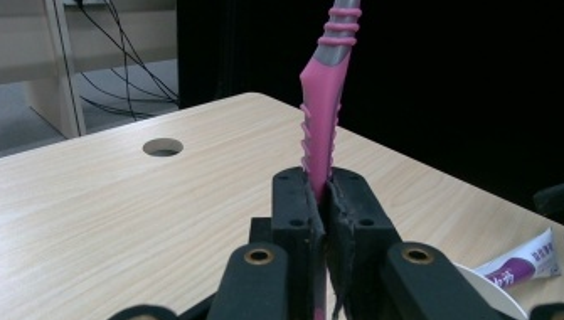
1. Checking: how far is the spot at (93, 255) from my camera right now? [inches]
11.8 inches
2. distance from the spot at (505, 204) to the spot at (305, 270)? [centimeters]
45.6 centimeters
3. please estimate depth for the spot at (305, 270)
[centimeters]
7.6 centimeters
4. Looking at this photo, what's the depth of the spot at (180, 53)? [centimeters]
145.2 centimeters
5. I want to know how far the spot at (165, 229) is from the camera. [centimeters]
33.6 centimeters
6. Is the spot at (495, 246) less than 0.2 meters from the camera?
no
